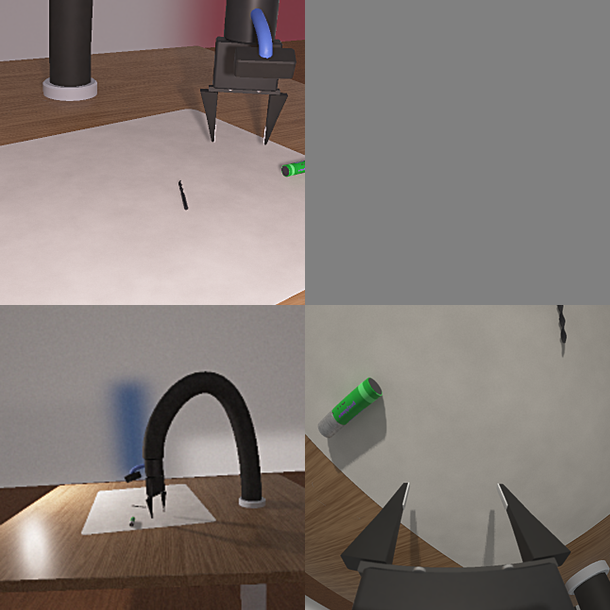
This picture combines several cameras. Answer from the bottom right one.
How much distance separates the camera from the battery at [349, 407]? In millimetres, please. 103 millimetres
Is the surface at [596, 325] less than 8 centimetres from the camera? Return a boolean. false
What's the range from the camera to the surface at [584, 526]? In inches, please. 7.7 inches
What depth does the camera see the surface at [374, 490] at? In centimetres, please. 14.9 centimetres
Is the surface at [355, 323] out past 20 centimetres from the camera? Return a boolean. false
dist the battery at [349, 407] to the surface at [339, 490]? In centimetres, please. 8.4 centimetres
